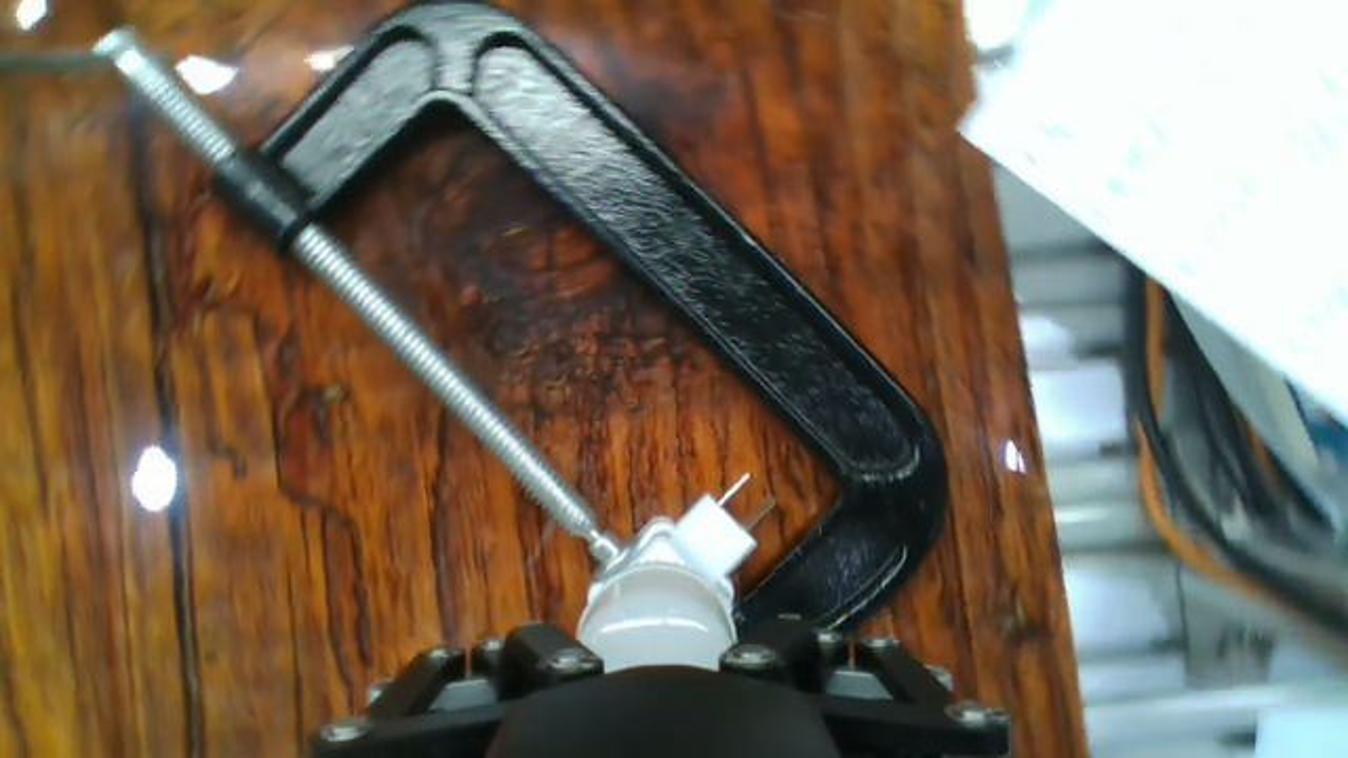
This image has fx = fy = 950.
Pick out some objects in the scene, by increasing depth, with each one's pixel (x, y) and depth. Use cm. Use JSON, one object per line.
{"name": "white paper sheet", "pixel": [1205, 142], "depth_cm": 30.3}
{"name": "black metal C-clamp", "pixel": [479, 62], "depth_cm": 37.3}

